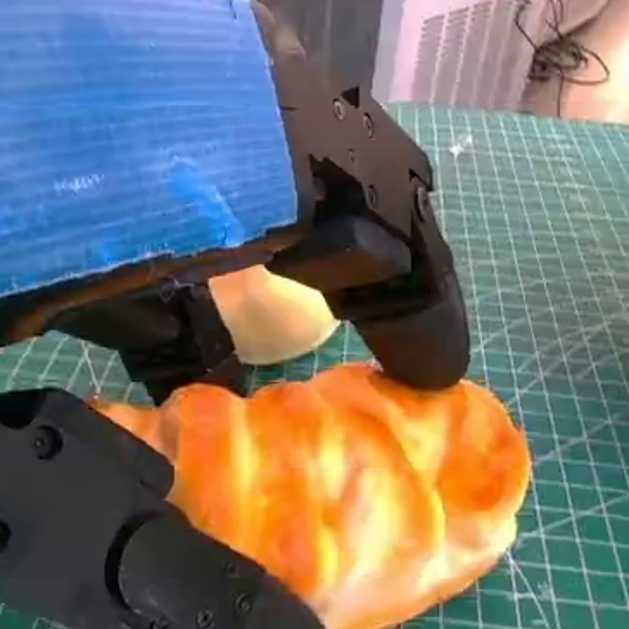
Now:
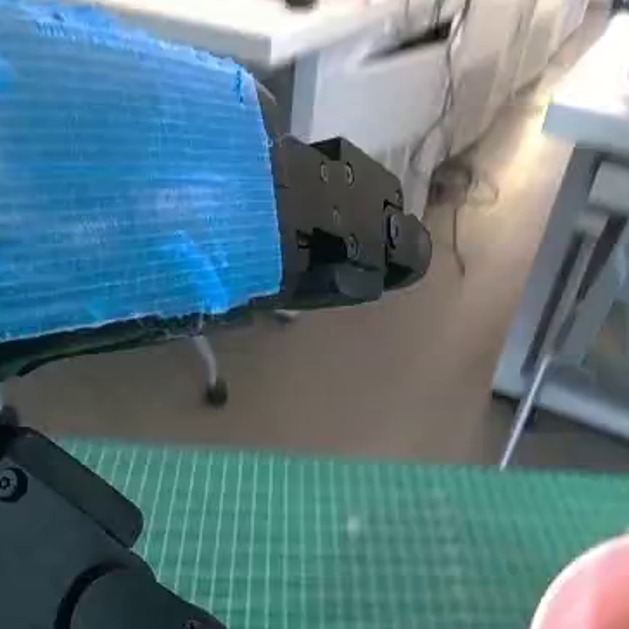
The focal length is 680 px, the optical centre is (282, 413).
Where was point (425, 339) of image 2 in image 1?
hidden
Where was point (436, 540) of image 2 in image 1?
[552, 164]
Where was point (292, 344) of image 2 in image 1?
hidden
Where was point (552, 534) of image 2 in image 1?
out of view
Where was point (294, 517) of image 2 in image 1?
hidden
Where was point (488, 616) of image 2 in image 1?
[614, 217]
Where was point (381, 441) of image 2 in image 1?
hidden
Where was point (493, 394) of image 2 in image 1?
hidden
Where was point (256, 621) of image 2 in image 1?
hidden
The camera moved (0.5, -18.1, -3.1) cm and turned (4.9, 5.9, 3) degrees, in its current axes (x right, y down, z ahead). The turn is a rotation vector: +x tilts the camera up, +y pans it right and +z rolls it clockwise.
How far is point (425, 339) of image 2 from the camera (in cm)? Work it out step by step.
Same point in image 1: hidden, so can't triangulate
Depth by eye ≈ 166.0 cm
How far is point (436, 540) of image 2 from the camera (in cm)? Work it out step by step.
Same point in image 1: (552, 164)
Lens distortion: small
Without the rotation = (552, 164) rotated by (-4.9, -5.9, -3) degrees = (457, 224)
Parallax in y = 224 - 540 = -316 px
Pixels from centre = 224 - 413 = -189 px
Depth = (focal length * move down - pixels from centre * move ahead) / parallax = (680 * (-18.1) - (-189) * (-3.1)) / (-316) = (-12308 - 585.9) / (-316) = -12893.9 / (-316) = 40.8 cm
